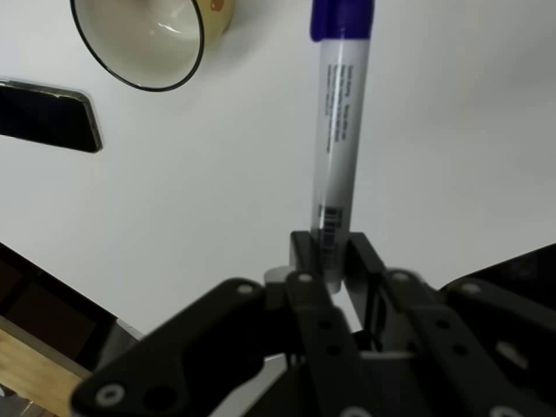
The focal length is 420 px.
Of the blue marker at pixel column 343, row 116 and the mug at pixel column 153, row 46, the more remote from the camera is the mug.
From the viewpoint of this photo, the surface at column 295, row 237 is 0.163m away.
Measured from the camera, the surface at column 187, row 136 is 0.441m away.
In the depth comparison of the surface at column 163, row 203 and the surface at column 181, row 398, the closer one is the surface at column 181, row 398.
